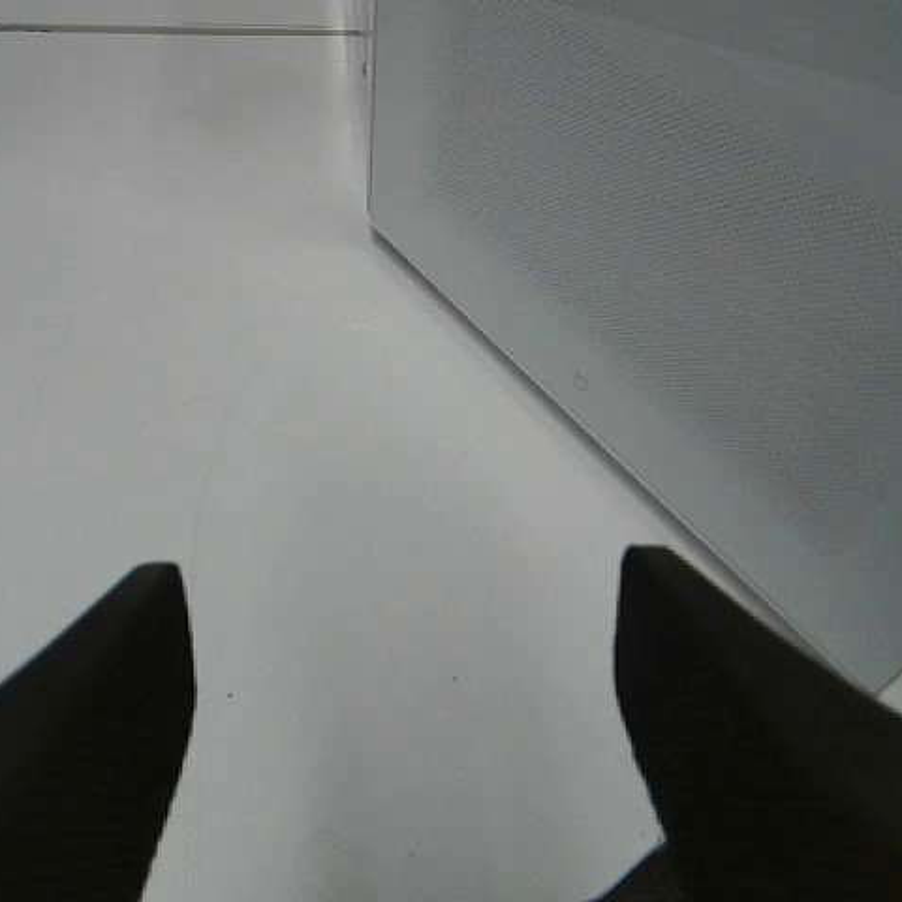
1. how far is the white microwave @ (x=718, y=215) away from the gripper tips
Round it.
23 cm
